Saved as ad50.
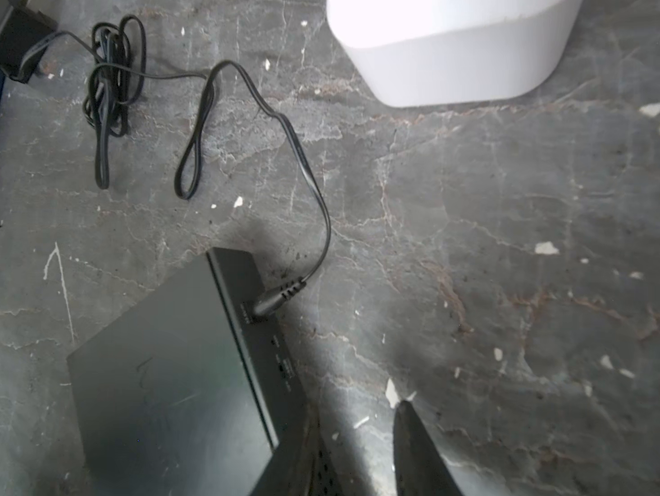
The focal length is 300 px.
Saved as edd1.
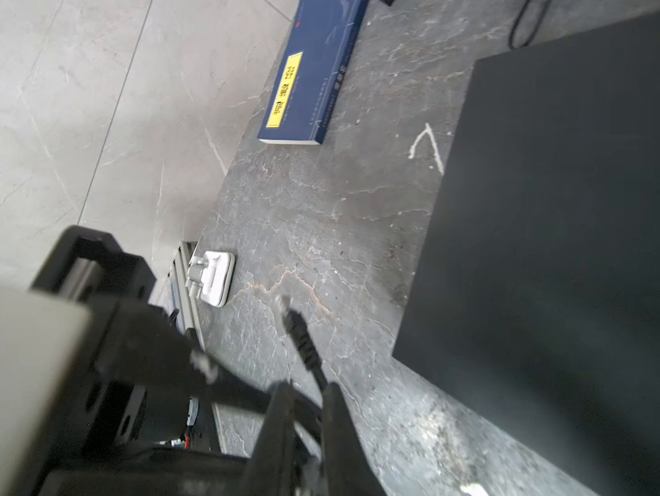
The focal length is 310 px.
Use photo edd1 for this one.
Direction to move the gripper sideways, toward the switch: right.
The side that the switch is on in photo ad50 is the left.
